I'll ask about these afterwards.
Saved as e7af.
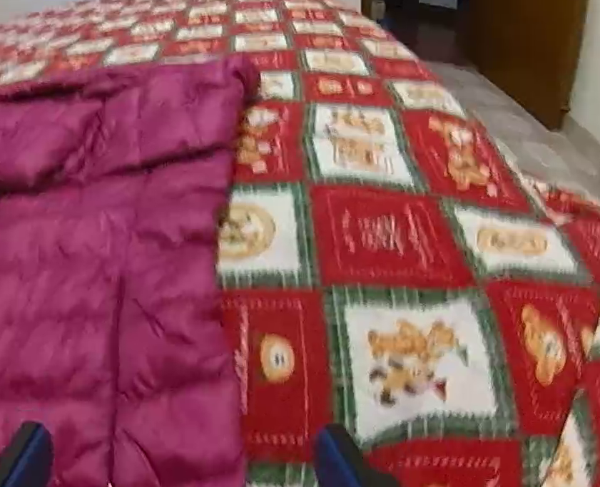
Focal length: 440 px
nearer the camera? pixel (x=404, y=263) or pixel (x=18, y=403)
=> pixel (x=18, y=403)
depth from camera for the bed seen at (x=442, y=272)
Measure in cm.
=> 26.2
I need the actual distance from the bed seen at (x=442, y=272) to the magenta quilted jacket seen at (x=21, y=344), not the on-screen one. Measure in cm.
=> 24.9
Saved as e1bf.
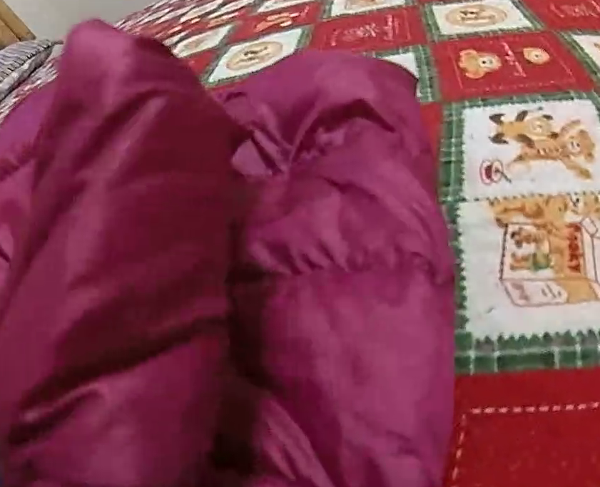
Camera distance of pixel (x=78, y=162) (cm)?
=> 6.8
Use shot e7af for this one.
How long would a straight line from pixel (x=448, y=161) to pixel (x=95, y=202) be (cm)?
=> 28.4
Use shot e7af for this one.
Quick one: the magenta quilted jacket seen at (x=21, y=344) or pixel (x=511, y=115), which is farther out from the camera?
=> pixel (x=511, y=115)
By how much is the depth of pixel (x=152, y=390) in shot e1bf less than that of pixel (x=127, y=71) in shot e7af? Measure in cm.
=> 37.2
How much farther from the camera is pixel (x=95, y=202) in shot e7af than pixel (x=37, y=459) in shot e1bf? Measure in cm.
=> 23.0
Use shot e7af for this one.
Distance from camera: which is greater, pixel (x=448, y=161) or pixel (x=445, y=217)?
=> pixel (x=448, y=161)
